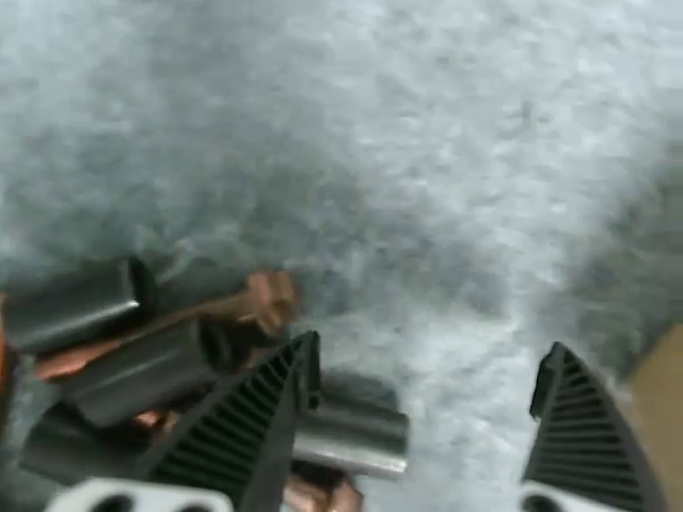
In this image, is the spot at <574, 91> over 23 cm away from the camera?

no

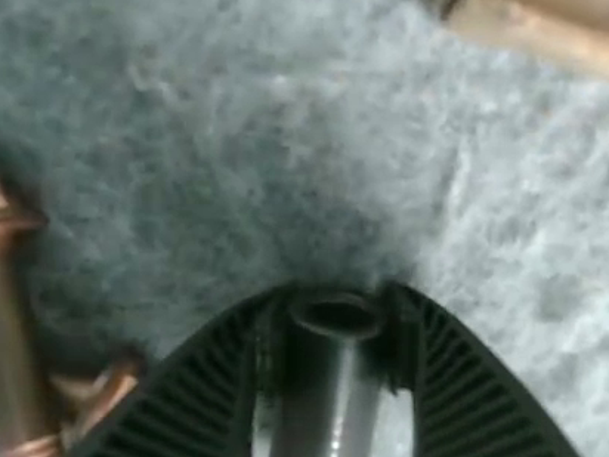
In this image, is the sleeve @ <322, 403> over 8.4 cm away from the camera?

yes

